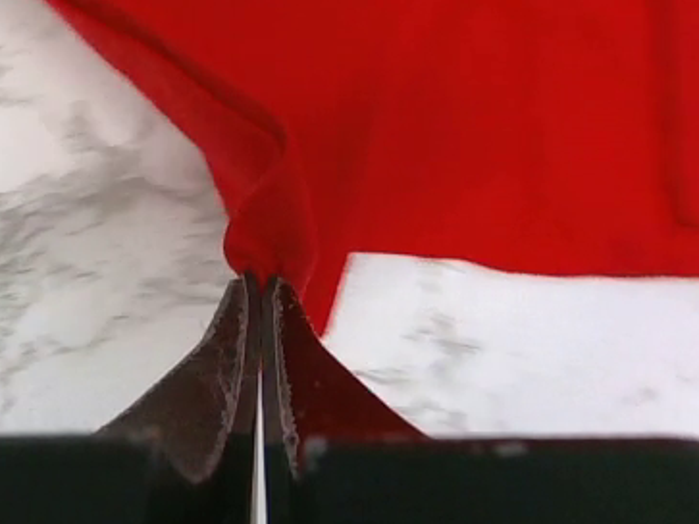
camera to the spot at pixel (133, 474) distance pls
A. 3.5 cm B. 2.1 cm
A
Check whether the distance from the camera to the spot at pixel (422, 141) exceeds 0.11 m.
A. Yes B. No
A
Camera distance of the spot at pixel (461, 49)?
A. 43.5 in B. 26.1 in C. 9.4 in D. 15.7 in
C
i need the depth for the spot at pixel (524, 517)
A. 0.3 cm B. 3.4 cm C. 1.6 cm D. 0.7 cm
B
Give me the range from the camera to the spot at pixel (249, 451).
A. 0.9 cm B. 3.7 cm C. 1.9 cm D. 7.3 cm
D
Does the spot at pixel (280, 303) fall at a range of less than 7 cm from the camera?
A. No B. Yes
A
